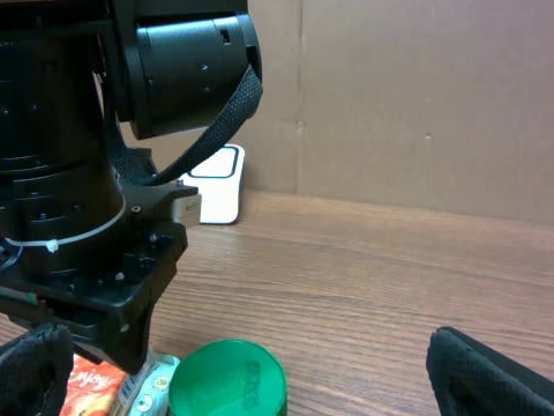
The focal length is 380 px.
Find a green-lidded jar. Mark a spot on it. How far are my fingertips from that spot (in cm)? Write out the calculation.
Where the fingertips would meet: pixel (249, 344), depth ~ 9.5 cm
Green-lidded jar: pixel (229, 381), depth ~ 20.6 cm
Forward = object depth - fingertip depth = 20.6 - 9.5 = 11.1 cm
Right of the fingertips ~ -1.2 cm
Down from the fingertips ~ 6.2 cm
Straight-line distance = sqrt(forward**2 + right**2 + down**2) = sqrt(11.1**2 + (-1.2)**2 + 6.2**2) = 12.8 cm
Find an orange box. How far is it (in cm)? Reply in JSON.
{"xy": [96, 380], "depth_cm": 25.0}
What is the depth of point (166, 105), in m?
0.155
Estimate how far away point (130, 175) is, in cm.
18.8
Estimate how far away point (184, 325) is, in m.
0.366
